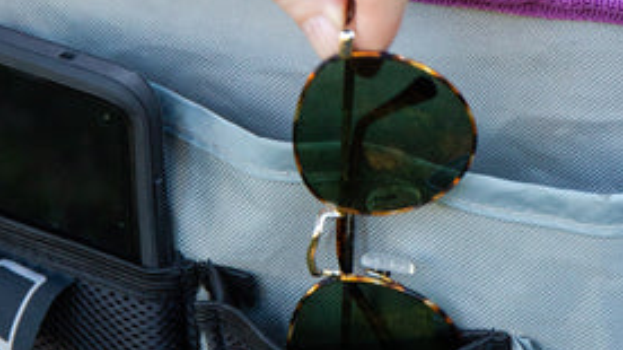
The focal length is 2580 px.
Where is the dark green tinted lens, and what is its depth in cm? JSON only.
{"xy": [380, 134], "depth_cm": 78.9}
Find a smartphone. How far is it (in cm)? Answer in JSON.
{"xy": [46, 138], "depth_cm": 84.1}
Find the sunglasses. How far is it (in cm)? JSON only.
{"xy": [369, 175], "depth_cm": 79.8}
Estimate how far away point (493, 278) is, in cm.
81.1
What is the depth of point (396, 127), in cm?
78.8
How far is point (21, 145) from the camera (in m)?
0.850
